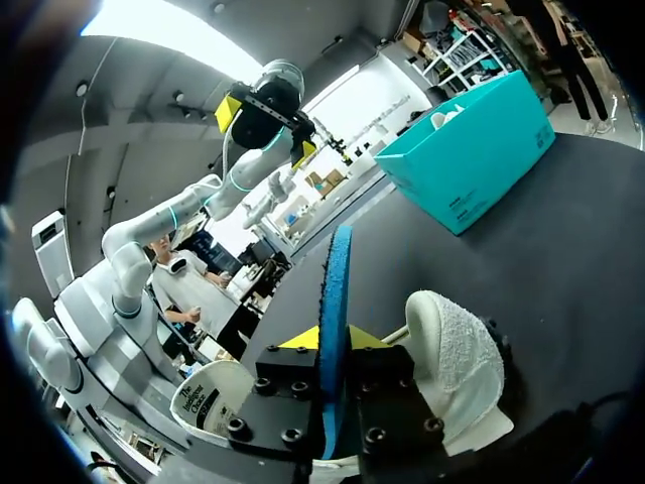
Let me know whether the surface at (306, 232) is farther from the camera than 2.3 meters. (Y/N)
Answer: N.
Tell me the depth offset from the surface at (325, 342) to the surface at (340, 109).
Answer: The surface at (340, 109) is farther from the camera than the surface at (325, 342) by 3.74 meters.
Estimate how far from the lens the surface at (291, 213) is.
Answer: The depth of the surface at (291, 213) is 4.67 meters.
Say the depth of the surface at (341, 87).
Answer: The estimated depth of the surface at (341, 87) from the camera is 3.61 meters.
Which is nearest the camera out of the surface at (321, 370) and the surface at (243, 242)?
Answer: Comparing how far the surface at (321, 370) and the surface at (243, 242) are from the camera, the nearer is the surface at (321, 370).
